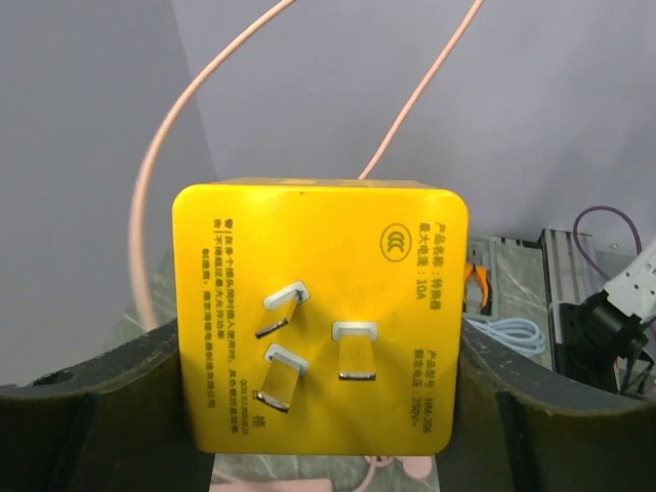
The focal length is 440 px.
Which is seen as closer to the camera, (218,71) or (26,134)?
(26,134)

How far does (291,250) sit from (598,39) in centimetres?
72.2

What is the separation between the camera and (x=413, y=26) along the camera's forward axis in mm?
673

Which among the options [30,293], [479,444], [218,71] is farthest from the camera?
[218,71]

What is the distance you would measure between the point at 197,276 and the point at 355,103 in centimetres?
75.0

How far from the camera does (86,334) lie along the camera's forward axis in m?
0.69

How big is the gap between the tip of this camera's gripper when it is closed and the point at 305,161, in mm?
789

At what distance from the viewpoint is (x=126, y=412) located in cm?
7.3

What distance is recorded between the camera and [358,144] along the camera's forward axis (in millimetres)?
850

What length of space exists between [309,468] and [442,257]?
1.881 ft

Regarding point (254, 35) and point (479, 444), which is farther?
point (254, 35)

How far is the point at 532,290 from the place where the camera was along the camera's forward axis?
0.78 metres

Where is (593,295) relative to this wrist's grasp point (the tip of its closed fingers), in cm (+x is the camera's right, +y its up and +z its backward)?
(36.4, -5.0, -43.6)

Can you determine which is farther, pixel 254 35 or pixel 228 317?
pixel 254 35

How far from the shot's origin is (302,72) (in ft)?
2.55

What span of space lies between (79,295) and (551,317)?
2.461 feet

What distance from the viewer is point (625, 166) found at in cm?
73.7

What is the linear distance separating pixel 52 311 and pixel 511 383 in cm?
68.5

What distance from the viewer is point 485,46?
26.16 inches

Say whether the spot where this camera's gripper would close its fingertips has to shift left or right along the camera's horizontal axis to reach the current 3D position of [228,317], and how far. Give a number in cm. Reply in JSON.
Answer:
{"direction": "left", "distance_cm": 2.2}

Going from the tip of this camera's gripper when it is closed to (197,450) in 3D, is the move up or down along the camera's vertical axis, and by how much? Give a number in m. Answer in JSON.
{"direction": "down", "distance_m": 0.030}

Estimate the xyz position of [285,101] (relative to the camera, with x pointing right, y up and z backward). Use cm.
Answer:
(-7.8, 26.8, -82.8)

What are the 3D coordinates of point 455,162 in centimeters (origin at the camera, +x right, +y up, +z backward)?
(24.1, 15.7, -82.2)

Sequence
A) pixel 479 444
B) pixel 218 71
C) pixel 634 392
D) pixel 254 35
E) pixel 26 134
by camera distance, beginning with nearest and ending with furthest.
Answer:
pixel 479 444 → pixel 26 134 → pixel 634 392 → pixel 254 35 → pixel 218 71

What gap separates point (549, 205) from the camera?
83.3 centimetres

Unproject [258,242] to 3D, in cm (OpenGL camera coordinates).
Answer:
(-1.4, 0.1, -9.1)

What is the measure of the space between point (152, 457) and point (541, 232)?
929mm
